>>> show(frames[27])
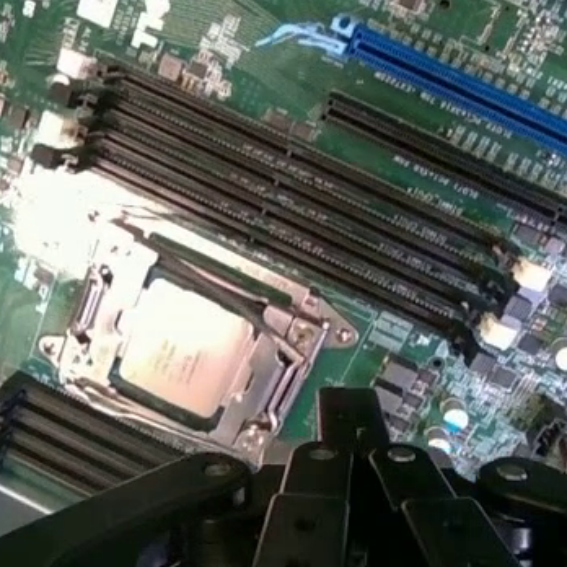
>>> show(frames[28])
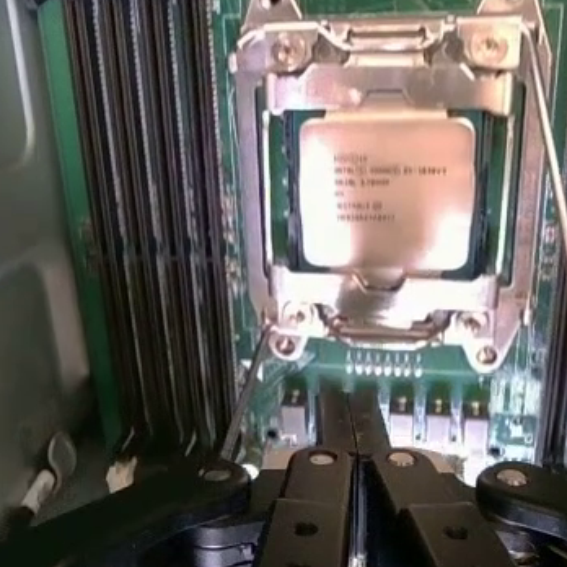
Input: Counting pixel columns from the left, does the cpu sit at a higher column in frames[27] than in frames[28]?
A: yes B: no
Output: B: no
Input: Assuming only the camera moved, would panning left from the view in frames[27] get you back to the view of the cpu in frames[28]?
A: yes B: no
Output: A: yes
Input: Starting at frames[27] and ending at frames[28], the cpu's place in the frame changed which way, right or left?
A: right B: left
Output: A: right
